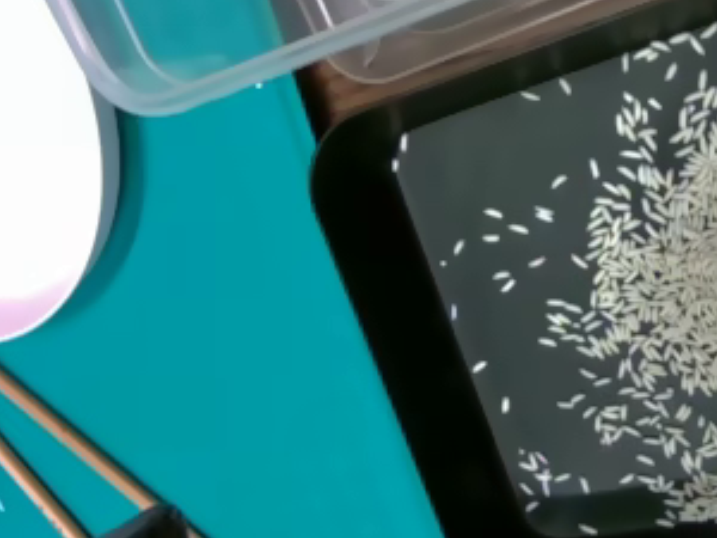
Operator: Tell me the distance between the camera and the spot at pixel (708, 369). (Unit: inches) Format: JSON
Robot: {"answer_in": 9.6}
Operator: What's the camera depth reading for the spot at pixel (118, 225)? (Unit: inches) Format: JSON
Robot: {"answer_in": 13.5}
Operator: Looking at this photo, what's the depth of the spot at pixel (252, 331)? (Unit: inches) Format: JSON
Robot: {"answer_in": 12.9}
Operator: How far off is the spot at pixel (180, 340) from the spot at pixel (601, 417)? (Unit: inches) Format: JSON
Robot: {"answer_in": 7.0}
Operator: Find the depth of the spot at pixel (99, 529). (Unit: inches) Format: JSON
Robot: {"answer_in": 16.0}
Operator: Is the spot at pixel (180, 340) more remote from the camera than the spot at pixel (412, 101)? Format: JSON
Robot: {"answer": true}
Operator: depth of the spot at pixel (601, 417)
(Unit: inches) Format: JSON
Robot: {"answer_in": 10.5}
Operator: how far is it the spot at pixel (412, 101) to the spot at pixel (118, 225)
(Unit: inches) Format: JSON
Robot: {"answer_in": 5.8}
